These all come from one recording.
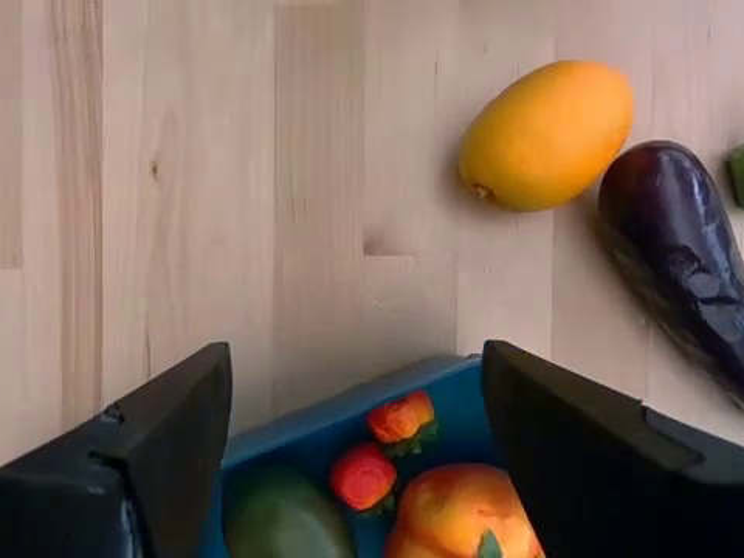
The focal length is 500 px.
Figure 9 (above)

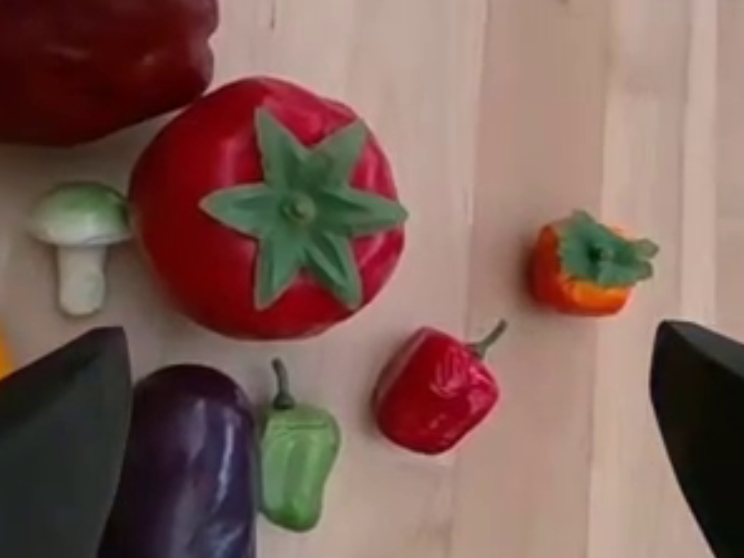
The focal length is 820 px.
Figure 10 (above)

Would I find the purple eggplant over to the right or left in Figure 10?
Left
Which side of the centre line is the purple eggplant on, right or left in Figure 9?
Right
